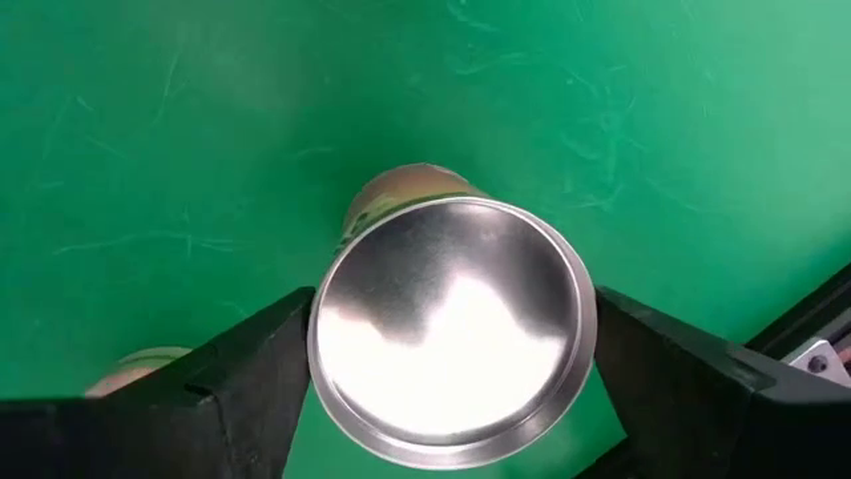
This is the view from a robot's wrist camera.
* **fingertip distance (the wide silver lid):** 0.3 inches
